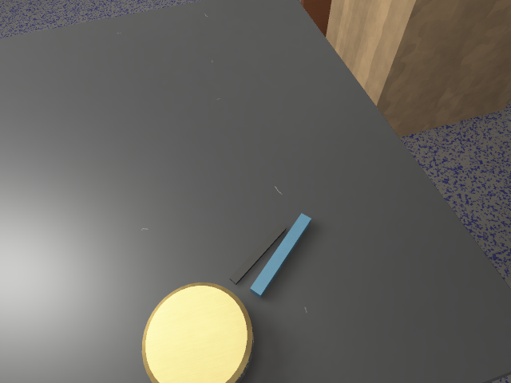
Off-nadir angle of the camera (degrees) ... 33
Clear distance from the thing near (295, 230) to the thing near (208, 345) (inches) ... 0.6
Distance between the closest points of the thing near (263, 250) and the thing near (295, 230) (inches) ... 0.2
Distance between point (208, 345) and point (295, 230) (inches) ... 5.1
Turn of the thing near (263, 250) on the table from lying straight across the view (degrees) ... 49
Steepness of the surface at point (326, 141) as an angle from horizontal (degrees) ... 0
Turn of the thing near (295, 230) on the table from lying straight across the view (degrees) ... 56
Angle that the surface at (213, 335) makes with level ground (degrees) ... 0
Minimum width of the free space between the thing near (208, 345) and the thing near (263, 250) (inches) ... 0.5
